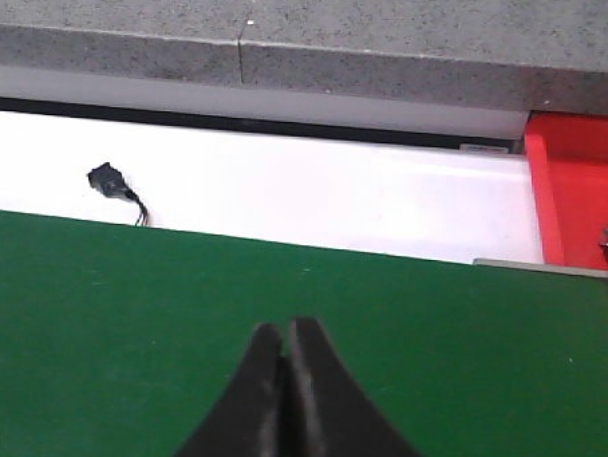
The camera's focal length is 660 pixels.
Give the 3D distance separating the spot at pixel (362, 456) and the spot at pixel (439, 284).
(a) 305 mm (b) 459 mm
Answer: a
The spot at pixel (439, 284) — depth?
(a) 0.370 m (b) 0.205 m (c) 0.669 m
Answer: a
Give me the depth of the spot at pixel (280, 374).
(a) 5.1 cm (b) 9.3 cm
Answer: b
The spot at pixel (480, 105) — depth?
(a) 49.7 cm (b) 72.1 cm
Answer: a
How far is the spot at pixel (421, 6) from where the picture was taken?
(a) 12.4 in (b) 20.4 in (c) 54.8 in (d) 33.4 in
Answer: b
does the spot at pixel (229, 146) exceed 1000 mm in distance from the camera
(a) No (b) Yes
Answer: a
